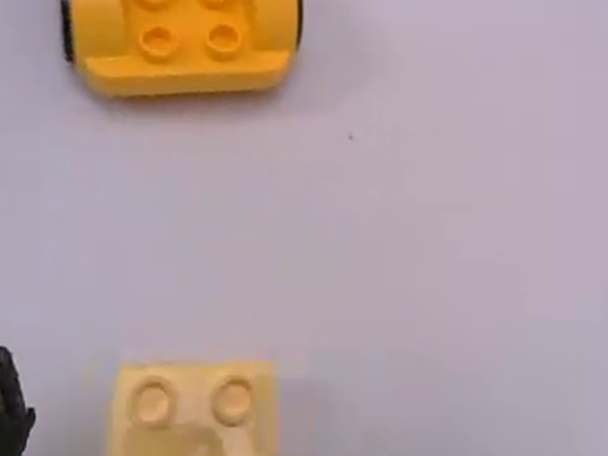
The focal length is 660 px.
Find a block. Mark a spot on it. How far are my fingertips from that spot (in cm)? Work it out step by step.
Where the fingertips would meet: pixel (340, 381), depth ≈ 9.5 cm
Block: pixel (194, 425), depth ≈ 12.7 cm
Forward = object depth − fingertip depth = 12.7 − 9.5 = 3.2 cm
Right of the fingertips ≈ -2.8 cm
Down from the fingertips ≈ 2.0 cm
Distance = √(forward² + right² + down²) = √(3.2² + (-2.8)² + 2.0²) = 4.7 cm
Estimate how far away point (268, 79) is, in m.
0.173
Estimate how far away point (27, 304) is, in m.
0.148
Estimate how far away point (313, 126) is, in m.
0.187
